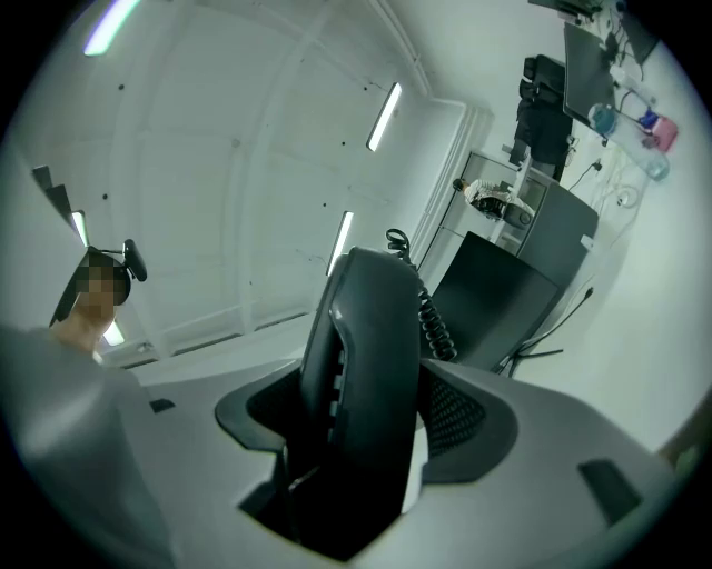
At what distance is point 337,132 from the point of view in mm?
1992

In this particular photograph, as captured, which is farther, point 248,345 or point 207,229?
point 248,345

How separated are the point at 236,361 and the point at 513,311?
324.8 centimetres

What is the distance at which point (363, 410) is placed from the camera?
0.255 ft

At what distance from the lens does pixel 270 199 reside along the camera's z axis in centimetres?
192.5

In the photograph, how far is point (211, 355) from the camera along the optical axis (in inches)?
81.85

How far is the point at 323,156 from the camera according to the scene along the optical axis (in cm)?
209.1

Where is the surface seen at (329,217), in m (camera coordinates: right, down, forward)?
(-0.513, -1.163, 2.872)

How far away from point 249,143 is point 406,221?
9.730 feet

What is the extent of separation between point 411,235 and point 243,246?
2758 mm

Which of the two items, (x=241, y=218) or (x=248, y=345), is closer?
(x=241, y=218)

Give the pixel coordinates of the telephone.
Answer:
(374, 357)

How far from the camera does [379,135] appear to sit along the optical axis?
1.878m

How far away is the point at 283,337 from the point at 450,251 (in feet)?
12.258

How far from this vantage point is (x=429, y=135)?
8.206 feet

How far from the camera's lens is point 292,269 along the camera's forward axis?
2852 millimetres

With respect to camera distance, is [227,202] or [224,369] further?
[224,369]

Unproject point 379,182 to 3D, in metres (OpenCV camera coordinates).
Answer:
(0.457, -2.115, 3.252)
